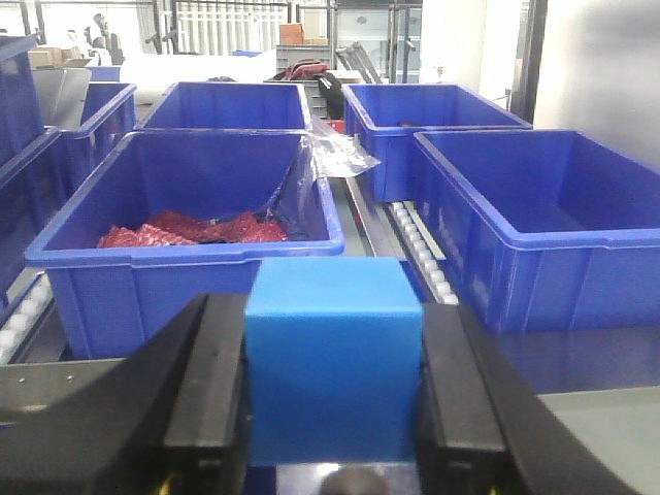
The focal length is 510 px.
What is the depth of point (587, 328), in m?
0.665
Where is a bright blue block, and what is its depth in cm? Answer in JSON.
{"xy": [333, 377], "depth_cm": 9.6}
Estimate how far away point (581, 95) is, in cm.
112.6
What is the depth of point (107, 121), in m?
1.112
